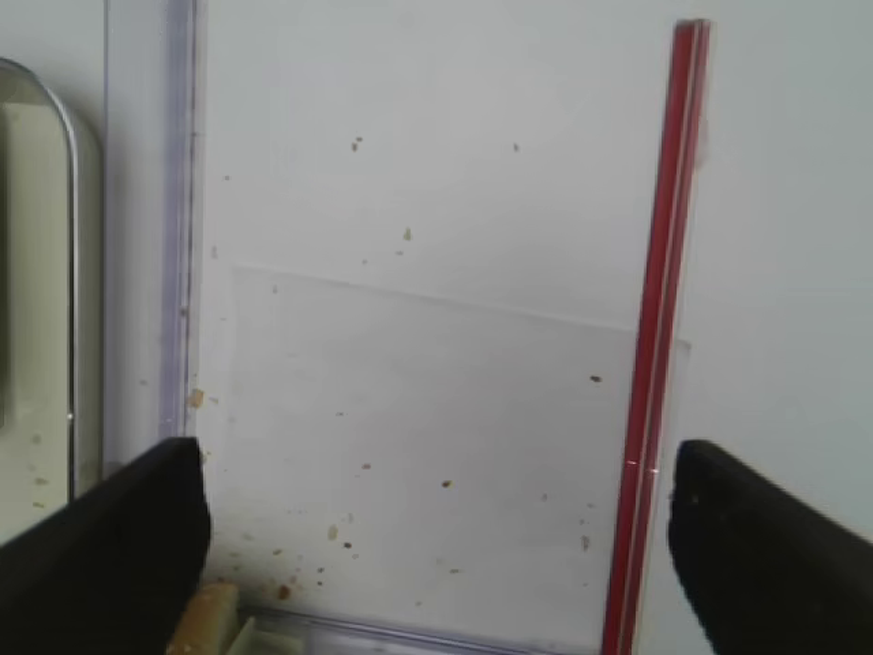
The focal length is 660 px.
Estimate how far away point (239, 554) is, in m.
0.247
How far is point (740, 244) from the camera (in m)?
0.212
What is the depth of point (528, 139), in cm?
21.6
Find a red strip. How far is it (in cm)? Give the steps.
Location: (660, 328)
Edges: (638, 335), (673, 339)
Size in pixels = √((673 − 638)² + (339 − 335)²) = 35 px
Real size ≈ 1.1 cm
Distance from the camera = focal length × real size / size in pixels = 660 × 1.1 / 35 = 20.7 cm
